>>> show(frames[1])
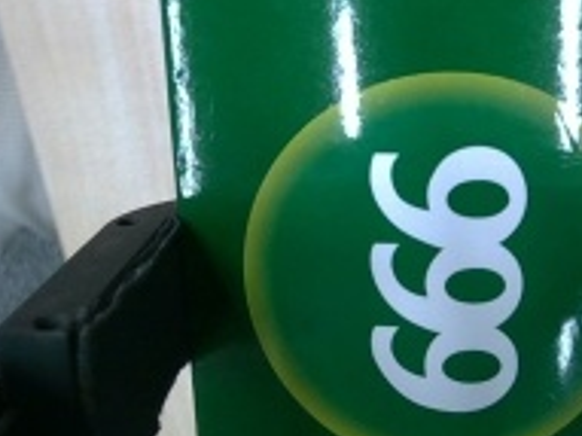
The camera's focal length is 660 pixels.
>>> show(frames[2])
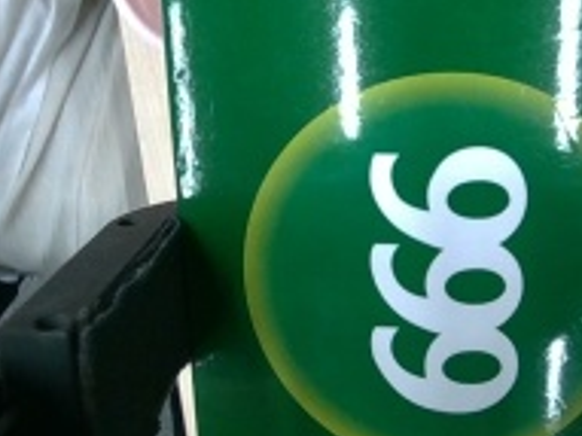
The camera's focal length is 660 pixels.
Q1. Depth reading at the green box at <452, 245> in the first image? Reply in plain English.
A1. That's 0.081m.

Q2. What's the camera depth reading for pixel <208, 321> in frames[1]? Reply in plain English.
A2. The camera is 0.093m from pixel <208, 321> in frames[1].

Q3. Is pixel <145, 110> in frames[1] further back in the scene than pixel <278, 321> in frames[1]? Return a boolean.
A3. True

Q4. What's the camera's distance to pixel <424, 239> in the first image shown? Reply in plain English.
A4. Close to 0.081m.

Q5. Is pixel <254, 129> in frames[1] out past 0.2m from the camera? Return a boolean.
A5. False

